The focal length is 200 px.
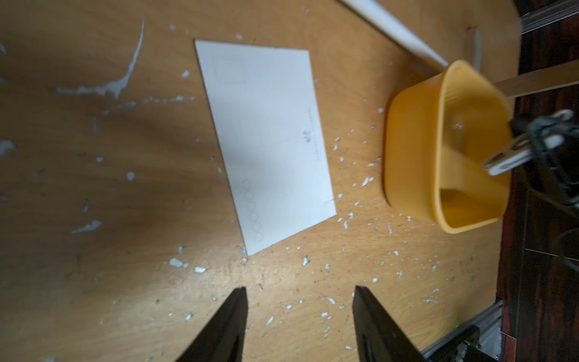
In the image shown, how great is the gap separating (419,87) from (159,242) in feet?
0.851

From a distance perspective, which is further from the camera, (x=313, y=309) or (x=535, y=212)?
(x=535, y=212)

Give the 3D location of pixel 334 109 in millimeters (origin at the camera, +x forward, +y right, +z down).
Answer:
(191, 36, -66)

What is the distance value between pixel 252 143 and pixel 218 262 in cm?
8.3

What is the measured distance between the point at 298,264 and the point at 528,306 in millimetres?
713

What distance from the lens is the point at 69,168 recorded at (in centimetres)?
10.0

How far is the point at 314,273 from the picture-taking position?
0.190m

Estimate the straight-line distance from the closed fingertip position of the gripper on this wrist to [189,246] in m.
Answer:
0.079

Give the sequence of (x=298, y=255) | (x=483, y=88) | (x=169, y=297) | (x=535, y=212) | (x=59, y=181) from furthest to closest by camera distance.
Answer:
(x=535, y=212) > (x=483, y=88) > (x=298, y=255) > (x=169, y=297) > (x=59, y=181)

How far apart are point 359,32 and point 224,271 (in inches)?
9.34

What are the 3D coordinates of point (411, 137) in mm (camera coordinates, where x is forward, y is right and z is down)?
(205, 116, -43)

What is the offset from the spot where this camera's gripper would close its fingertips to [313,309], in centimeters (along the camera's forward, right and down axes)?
(9.7, 1.5, 6.1)

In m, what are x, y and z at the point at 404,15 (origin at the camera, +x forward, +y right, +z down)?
(0.243, 0.129, -0.189)

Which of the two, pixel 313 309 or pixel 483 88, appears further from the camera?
pixel 483 88

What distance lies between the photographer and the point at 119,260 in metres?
0.113

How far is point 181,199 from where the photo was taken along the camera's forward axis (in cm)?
12.7

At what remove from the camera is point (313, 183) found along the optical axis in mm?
182

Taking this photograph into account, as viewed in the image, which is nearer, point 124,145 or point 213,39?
point 124,145

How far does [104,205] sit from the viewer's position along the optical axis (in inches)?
4.24

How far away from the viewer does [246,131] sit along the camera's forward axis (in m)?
0.147

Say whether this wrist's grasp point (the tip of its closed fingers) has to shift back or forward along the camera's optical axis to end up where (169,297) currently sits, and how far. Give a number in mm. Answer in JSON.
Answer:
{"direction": "forward", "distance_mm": 32}

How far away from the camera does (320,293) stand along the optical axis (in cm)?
19.5

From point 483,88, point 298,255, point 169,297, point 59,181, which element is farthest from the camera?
point 483,88

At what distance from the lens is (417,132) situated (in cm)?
19.8

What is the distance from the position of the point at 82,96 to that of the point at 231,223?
0.330ft

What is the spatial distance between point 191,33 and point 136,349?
180 millimetres

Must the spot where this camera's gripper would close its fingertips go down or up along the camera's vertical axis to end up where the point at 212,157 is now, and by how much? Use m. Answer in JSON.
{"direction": "up", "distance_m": 0.067}
